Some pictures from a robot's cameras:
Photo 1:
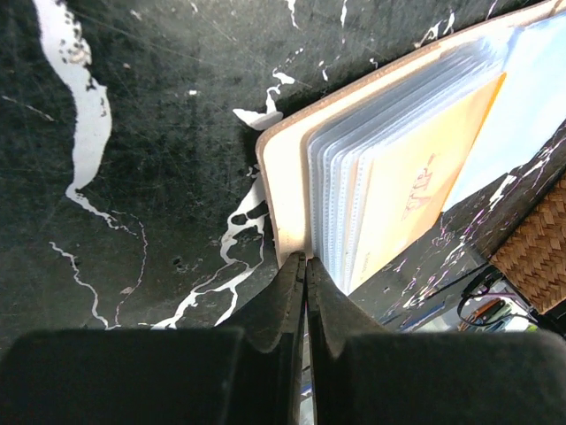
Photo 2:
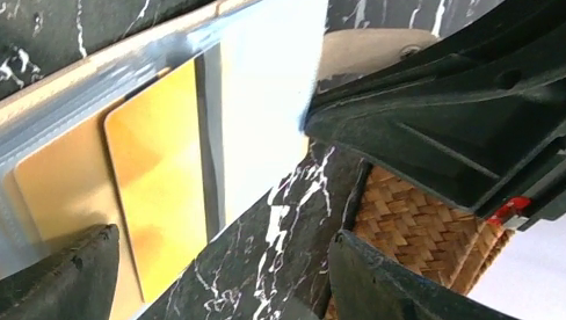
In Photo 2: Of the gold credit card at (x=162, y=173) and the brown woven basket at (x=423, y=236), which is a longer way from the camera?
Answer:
The brown woven basket lies farther out.
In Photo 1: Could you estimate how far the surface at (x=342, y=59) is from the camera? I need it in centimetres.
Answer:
I'd estimate 8.9 cm.
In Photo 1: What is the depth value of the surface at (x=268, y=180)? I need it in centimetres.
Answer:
10.2 cm from the camera.
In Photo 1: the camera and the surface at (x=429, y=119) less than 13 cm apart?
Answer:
yes
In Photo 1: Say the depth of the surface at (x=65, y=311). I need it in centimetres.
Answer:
Close to 10.6 cm.
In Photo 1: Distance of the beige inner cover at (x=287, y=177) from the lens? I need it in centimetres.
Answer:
Around 10.6 cm.
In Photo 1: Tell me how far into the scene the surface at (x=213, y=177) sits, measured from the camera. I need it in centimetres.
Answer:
Looks like 9.7 cm.
